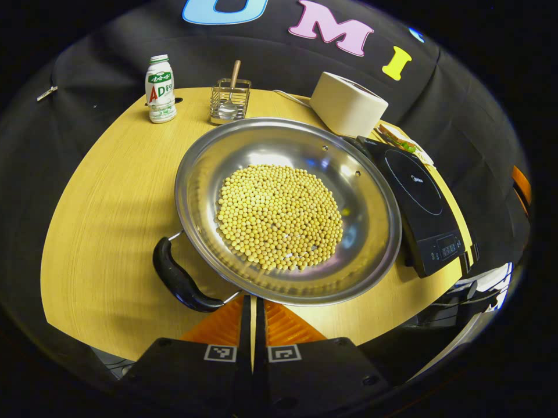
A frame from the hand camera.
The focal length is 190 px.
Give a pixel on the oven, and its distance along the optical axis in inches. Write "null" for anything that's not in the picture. null
Give the depth of the pot at pixel (288, 212) relative to the camera. In inches, please. Leave out the unit. Write "null" for anything that's not in the picture. 9.5
